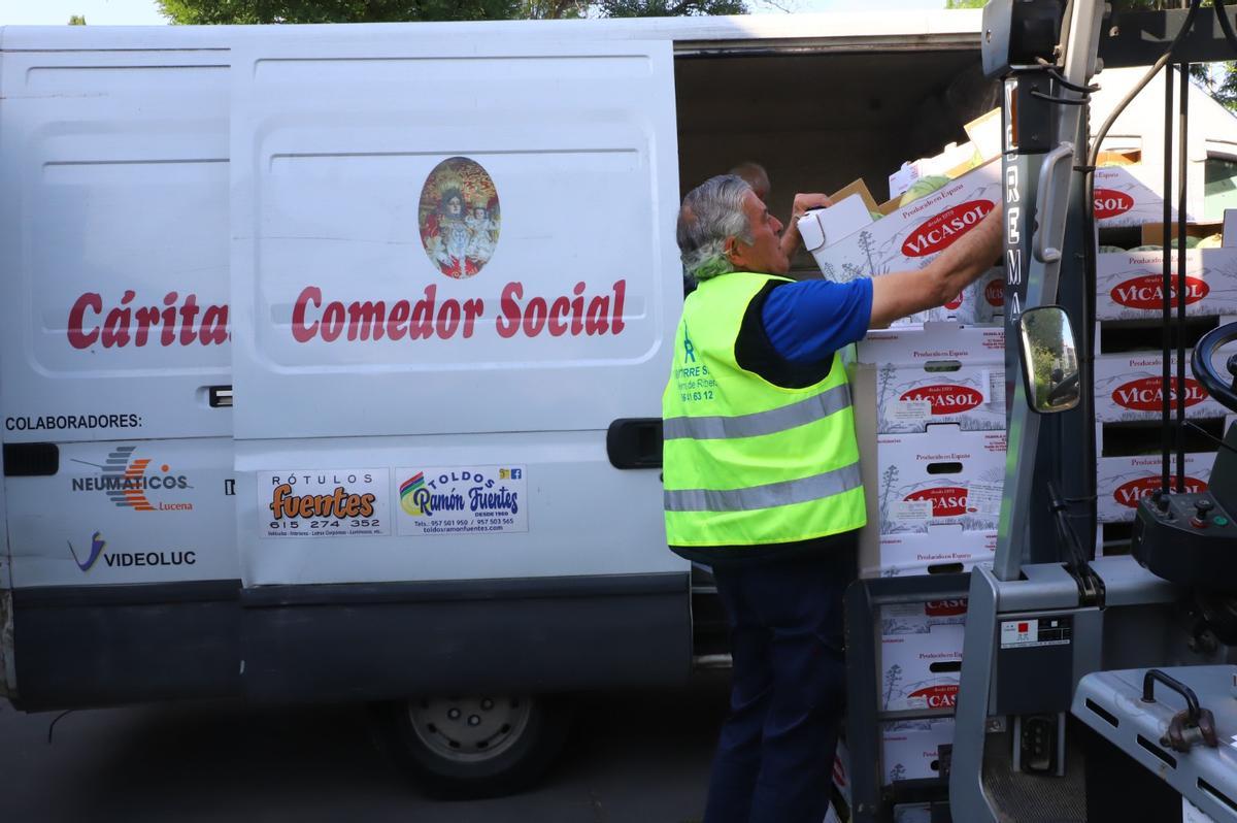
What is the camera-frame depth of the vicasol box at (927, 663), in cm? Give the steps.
Edges: (932, 625), (932, 710)
True size across the line of sight ≈ 20.9 cm
Apparent size = 710 − 625 = 85 px
Focal length ≈ 1190 px
Distance from the camera = focal length × true size / apparent size = 1190 × 20.9 / 85 = 292.6 cm
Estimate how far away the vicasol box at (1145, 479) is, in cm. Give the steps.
Edges: (1097, 489), (1207, 483)
True size across the line of sight ≈ 29.8 cm
Apparent size = √((1207 − 1097)² + (489 − 483)²) = 110 px
Distance from the camera = focal length × true size / apparent size = 1190 × 29.8 / 110 = 322.4 cm
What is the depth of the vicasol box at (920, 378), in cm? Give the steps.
Edges: (854, 378), (1004, 378)
True size across the line of sight ≈ 37.3 cm
Apparent size = 1004 − 854 = 150 px
Distance from the camera = focal length × true size / apparent size = 1190 × 37.3 / 150 = 295.9 cm
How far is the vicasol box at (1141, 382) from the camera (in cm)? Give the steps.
Edges: (1096, 415), (1226, 409)
True size across the line of sight ≈ 35.2 cm
Apparent size = √((1226 − 1096)² + (415 − 409)²) = 130 px
Distance from the camera = focal length × true size / apparent size = 1190 × 35.2 / 130 = 322.2 cm
